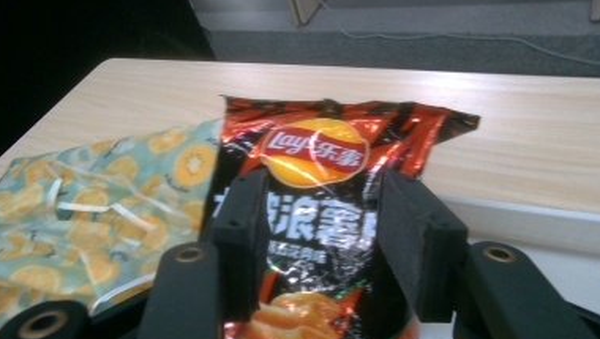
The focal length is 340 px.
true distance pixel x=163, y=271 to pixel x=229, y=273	1.5 centimetres
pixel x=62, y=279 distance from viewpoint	25.1 centimetres
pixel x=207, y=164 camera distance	34.9 centimetres
